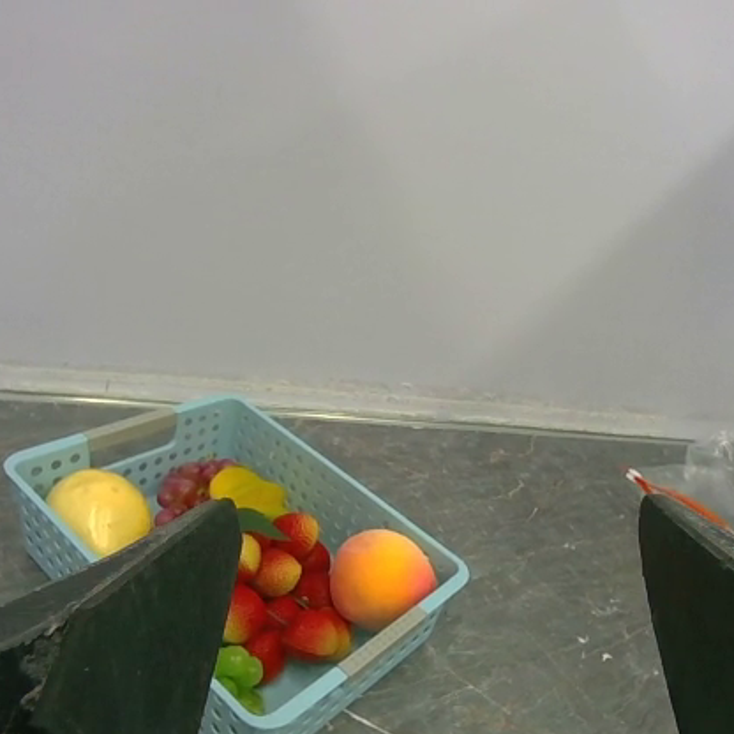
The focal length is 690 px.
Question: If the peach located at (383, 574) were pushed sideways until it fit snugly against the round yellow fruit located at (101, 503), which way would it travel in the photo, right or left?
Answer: left

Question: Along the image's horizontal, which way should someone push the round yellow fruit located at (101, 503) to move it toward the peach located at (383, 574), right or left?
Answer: right

